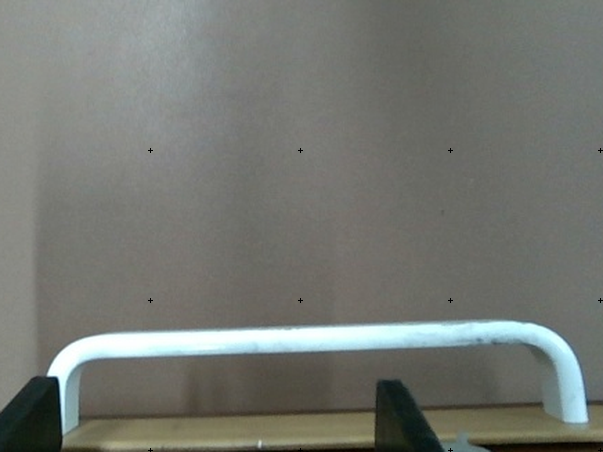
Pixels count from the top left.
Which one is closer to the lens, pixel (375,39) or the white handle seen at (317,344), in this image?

the white handle seen at (317,344)

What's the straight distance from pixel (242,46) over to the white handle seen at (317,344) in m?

0.185 m

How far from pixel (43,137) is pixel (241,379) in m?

0.186 m

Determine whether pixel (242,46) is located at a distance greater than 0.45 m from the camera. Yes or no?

no

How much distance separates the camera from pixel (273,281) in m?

0.312 m

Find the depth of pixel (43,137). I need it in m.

0.307 m

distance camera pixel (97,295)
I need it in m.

0.307 m

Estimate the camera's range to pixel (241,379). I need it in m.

0.311 m

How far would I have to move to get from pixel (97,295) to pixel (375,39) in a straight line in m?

0.223 m

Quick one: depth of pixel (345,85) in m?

0.316 m

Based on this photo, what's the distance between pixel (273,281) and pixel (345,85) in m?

0.122 m

